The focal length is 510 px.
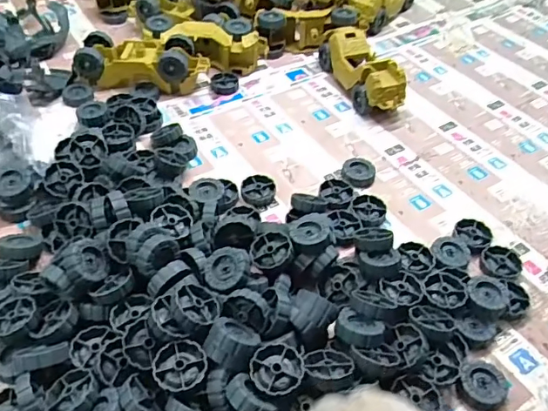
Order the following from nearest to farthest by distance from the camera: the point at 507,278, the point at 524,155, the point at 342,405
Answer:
1. the point at 342,405
2. the point at 507,278
3. the point at 524,155

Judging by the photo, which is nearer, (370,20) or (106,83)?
(106,83)

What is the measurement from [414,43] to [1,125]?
602mm

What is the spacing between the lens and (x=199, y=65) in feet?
2.263

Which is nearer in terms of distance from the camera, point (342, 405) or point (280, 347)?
point (342, 405)

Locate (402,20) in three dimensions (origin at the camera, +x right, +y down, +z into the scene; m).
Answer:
(0.215, -0.310, 0.853)

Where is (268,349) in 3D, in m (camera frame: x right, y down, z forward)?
(-0.004, 0.109, 0.386)

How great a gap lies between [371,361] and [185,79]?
1.494ft

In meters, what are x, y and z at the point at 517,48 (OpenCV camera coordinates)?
(0.382, -0.247, 0.797)

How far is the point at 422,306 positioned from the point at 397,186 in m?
0.173

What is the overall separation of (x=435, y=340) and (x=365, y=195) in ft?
0.628

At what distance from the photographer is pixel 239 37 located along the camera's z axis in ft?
2.313

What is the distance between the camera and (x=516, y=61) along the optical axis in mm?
790

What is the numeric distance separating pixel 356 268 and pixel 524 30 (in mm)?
586

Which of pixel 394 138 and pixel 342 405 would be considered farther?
pixel 394 138

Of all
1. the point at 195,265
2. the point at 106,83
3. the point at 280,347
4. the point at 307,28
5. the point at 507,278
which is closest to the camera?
the point at 280,347

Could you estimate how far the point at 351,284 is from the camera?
18.53 inches

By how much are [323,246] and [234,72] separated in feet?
1.182

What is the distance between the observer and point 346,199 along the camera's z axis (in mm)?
559

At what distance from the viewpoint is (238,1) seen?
2.544 feet

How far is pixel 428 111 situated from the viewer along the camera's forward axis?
0.688 metres

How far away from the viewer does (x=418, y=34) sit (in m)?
0.825

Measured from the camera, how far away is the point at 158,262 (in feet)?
1.410
